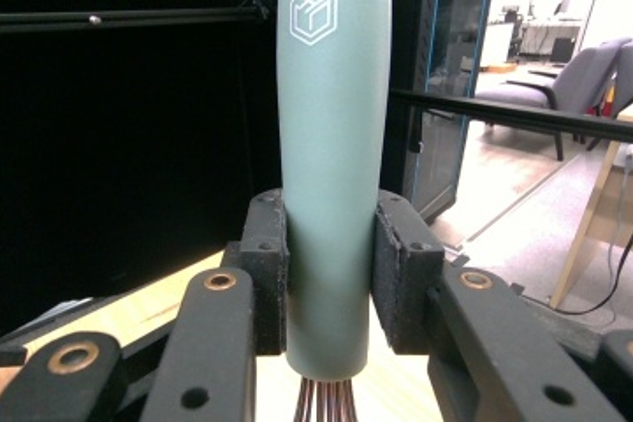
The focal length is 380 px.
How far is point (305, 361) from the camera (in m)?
0.102
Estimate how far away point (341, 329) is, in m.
0.097
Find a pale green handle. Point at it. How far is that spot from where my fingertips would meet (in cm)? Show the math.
Where the fingertips would meet: pixel (333, 233), depth ≈ 11.2 cm
Pale green handle: pixel (333, 34), depth ≈ 7.6 cm
Forward = object depth - fingertip depth = 7.6 - 11.2 = -3.6 cm
Right of the fingertips ≈ -0.3 cm
Down from the fingertips ≈ -4.2 cm
Straight-line distance = √(forward² + right² + down²) = √((-3.6)² + (-0.3)² + (-4.2)²) = 5.5 cm
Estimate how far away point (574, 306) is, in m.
1.479
